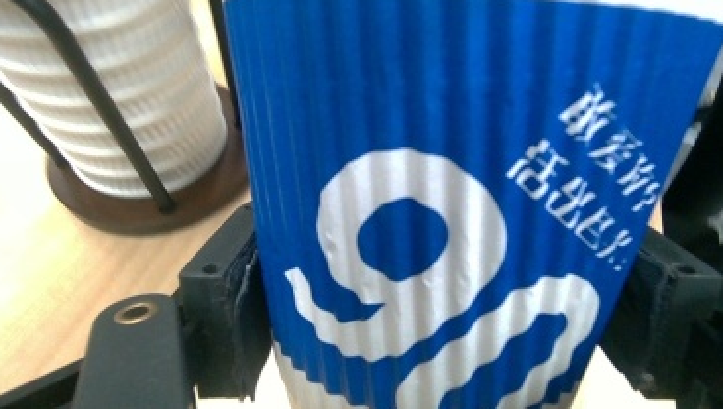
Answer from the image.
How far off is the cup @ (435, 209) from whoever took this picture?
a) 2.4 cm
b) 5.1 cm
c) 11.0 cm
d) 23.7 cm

b) 5.1 cm

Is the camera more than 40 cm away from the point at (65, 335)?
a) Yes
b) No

b) No

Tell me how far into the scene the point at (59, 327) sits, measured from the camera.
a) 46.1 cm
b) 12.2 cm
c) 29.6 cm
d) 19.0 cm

d) 19.0 cm

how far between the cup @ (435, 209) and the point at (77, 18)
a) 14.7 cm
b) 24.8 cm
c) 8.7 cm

a) 14.7 cm

